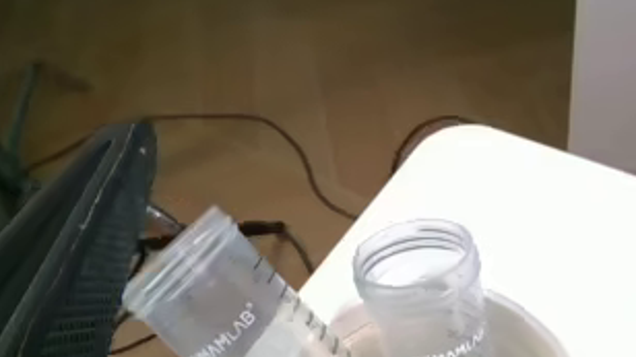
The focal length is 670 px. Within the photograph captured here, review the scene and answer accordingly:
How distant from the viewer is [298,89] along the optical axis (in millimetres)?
1621

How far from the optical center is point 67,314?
8.6 centimetres

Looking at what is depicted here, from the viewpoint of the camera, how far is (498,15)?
162.8 cm

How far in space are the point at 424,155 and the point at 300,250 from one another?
3.227 ft

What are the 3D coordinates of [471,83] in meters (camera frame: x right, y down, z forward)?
(0.347, -0.214, 1.487)

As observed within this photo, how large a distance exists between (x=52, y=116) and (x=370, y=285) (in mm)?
1797

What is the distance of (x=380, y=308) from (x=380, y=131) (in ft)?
4.300

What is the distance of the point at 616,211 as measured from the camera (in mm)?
289

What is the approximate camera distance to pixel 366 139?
1.449m

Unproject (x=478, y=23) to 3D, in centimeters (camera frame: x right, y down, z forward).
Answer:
(39.6, -38.2, 162.3)

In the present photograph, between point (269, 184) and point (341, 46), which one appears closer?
point (269, 184)

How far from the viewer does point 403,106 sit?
149.2 centimetres

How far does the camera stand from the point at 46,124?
178.4 centimetres

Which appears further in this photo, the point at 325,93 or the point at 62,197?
the point at 325,93

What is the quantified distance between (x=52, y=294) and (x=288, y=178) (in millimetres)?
1347

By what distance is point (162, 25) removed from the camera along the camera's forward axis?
195.6 cm

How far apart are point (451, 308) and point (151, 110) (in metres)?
1.622

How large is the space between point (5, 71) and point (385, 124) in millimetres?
1220

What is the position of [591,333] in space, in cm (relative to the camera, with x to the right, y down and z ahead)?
(10.7, 6.0, 25.7)

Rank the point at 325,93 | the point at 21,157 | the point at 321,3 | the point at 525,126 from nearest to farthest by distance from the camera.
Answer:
1. the point at 525,126
2. the point at 325,93
3. the point at 21,157
4. the point at 321,3

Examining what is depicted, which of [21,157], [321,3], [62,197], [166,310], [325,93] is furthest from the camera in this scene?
[321,3]

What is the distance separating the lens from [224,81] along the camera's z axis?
5.612 ft

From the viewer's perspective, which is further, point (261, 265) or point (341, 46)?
point (341, 46)
